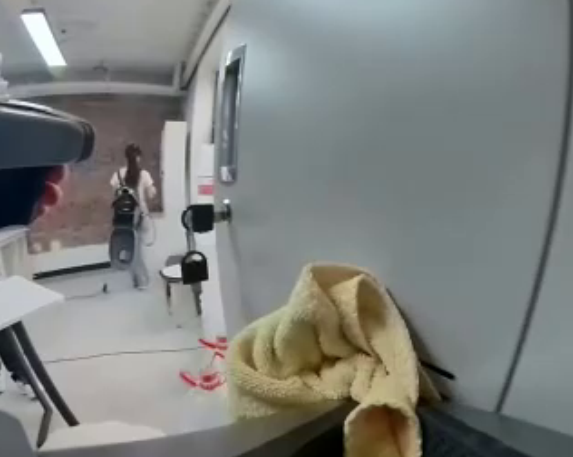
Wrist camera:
What is the distance between the camera and the surface at (169, 274)? Answer in a sentence.

Measured from the camera, the surface at (169, 274) is 2353 mm away.

Quick one: depth of the surface at (385, 120)? Answer in a sentence.

The distance from the camera to the surface at (385, 120) comes out to 96 mm.

Where in the image can you see a yellow cloth?

(321, 338)

